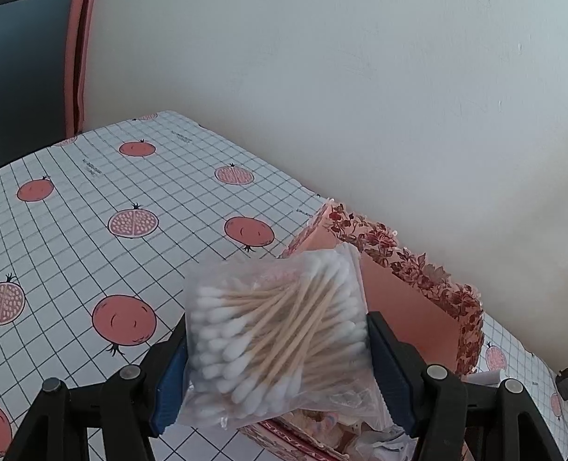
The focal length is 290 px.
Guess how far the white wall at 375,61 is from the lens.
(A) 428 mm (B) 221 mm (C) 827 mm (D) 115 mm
(A) 428 mm
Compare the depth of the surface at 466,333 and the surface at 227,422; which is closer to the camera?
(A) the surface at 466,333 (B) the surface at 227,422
(B) the surface at 227,422
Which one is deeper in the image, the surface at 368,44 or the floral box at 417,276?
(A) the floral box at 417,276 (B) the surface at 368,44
(B) the surface at 368,44
